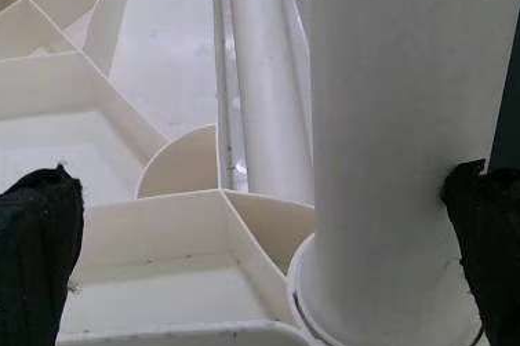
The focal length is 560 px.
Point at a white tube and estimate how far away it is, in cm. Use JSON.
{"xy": [262, 64], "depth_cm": 24.6}
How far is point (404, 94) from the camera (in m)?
0.092
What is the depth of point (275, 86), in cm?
23.3
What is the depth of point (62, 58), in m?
0.257
